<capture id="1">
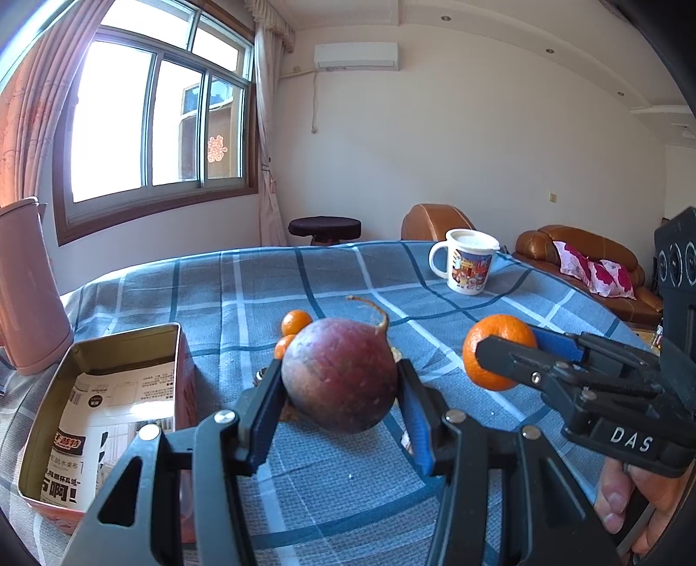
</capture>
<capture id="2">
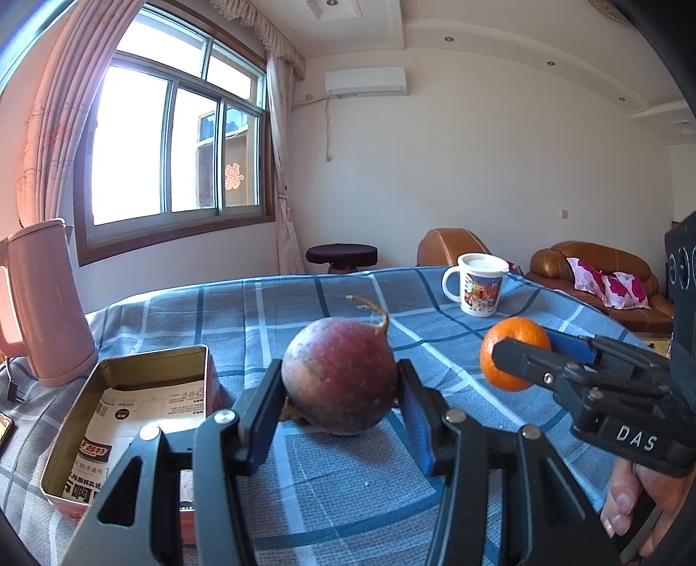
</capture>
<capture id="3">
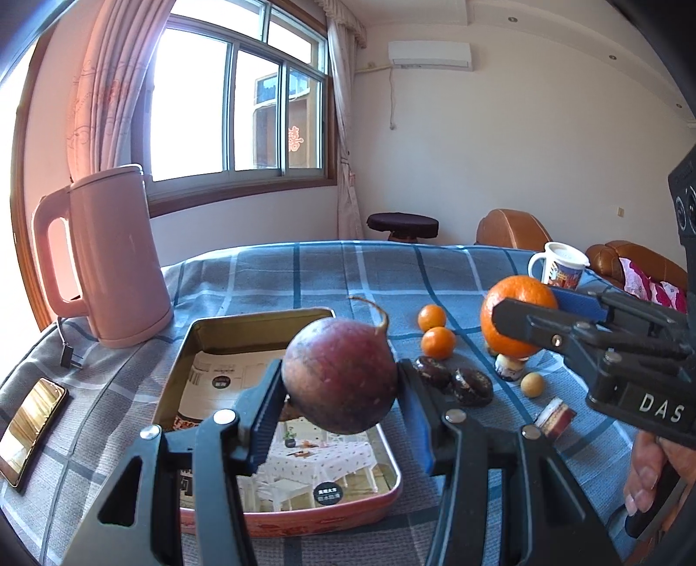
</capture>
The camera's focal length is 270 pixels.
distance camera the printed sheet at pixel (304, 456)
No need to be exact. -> 17 centimeters
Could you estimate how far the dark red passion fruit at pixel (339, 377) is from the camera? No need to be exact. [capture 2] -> 9 centimeters
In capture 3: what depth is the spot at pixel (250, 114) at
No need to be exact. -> 132 centimeters
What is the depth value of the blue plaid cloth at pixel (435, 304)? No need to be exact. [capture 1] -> 40 centimeters
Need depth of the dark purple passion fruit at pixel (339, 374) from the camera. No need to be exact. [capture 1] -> 9 centimeters
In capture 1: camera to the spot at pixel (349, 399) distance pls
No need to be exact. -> 9 centimeters
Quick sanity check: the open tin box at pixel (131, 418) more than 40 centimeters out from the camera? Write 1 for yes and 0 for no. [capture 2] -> 0
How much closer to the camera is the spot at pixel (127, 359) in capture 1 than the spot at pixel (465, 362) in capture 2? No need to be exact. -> 8 centimeters
